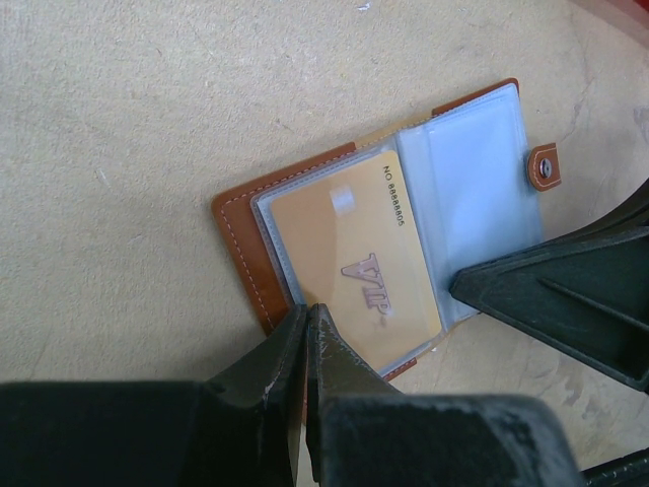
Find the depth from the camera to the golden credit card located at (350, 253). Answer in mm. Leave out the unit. 151
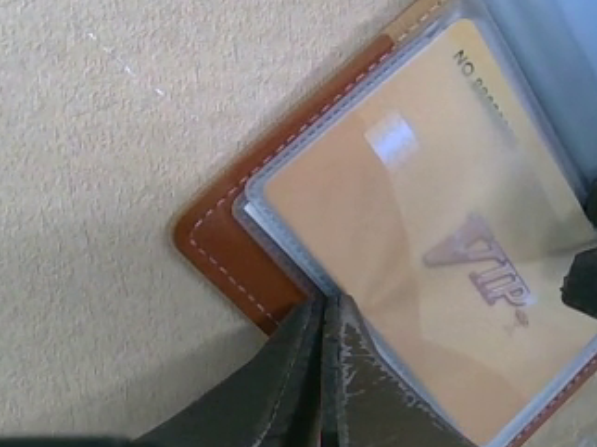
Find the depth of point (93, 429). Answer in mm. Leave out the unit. 148
